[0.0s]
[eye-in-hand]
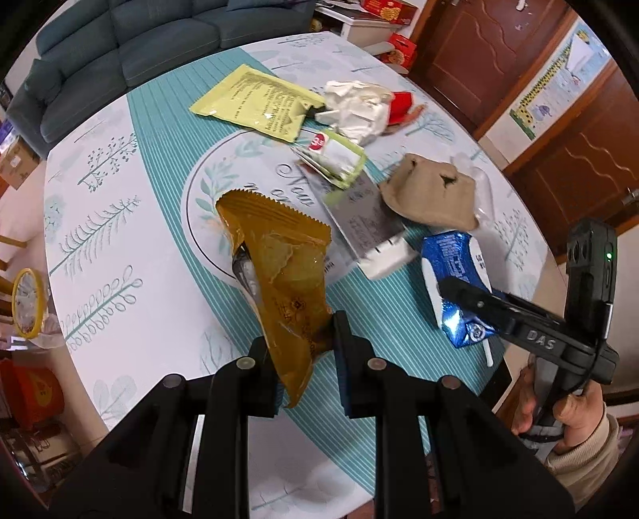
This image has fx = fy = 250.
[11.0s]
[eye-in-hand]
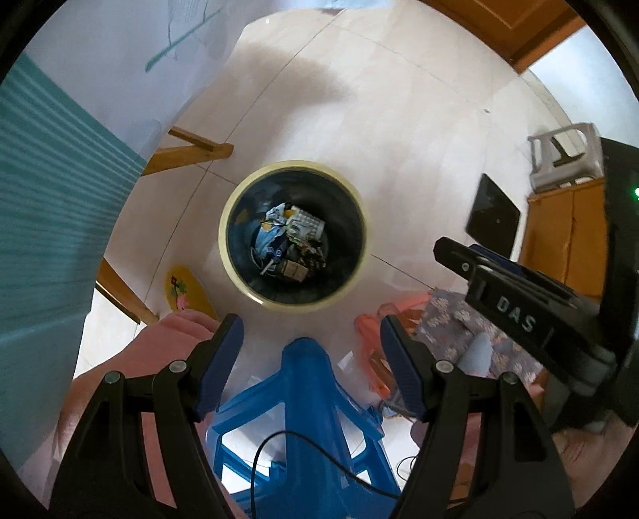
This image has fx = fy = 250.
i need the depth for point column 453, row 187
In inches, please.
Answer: 34.0 inches
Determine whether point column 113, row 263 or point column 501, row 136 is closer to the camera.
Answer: point column 113, row 263
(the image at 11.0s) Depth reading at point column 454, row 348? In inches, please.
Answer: 15.9 inches
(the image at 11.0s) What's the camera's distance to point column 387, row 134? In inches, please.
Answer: 33.0 inches
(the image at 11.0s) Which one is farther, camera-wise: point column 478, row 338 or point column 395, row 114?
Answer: point column 395, row 114
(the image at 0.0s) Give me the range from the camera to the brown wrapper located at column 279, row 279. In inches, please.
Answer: 3.7 inches
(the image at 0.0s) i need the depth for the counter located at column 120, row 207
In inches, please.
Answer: 9.2 inches
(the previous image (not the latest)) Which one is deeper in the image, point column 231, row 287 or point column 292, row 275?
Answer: point column 231, row 287
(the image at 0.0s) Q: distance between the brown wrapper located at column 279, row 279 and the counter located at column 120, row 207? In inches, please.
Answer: 10.8 inches
